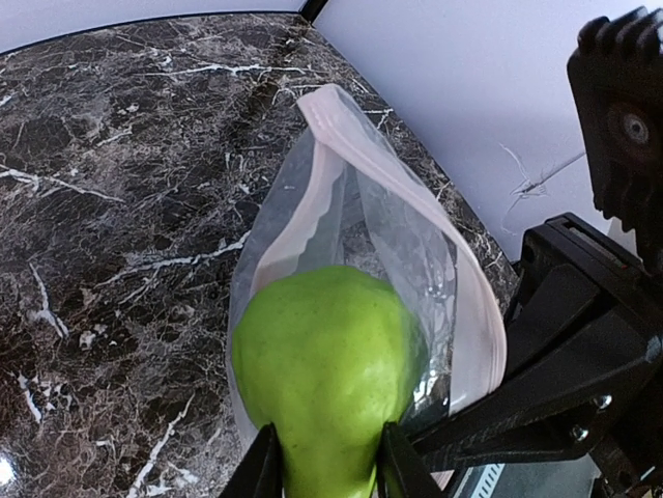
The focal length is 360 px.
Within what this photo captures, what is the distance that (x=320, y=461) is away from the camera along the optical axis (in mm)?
79

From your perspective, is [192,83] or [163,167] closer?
[163,167]

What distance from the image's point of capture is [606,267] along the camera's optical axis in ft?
0.304

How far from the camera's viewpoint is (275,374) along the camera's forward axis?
0.093m

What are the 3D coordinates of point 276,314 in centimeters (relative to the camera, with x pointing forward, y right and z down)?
(10.3, -1.4, 1.9)

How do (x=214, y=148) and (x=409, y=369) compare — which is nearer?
(x=409, y=369)

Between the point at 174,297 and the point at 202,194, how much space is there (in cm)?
11.3

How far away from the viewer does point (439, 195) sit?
1.906ft

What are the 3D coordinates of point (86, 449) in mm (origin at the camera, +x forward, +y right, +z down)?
(197, -177, 149)

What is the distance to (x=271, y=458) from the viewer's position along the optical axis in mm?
76

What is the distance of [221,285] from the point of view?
1.039ft

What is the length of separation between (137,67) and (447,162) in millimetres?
594

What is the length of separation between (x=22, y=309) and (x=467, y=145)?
28.86 inches

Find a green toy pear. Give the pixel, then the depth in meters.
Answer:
(326,363), 0.089 meters

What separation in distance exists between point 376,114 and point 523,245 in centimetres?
52.2

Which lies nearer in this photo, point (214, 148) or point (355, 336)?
point (355, 336)

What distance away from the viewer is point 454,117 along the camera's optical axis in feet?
2.097

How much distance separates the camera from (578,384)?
7.2 cm
